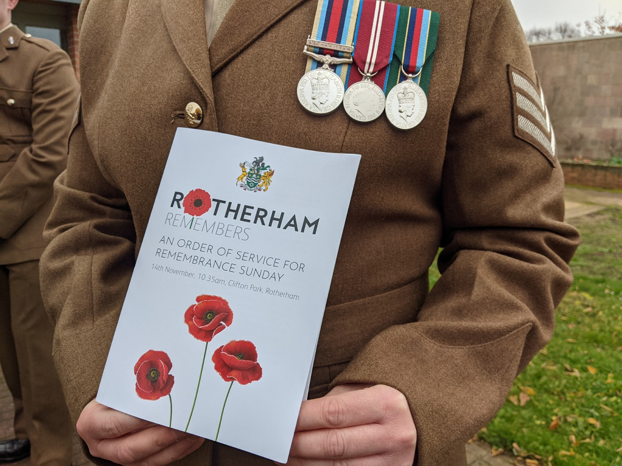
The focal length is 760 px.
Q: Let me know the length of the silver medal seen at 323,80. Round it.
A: 2 inches.
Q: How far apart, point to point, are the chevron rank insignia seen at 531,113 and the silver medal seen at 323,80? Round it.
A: 7 inches.
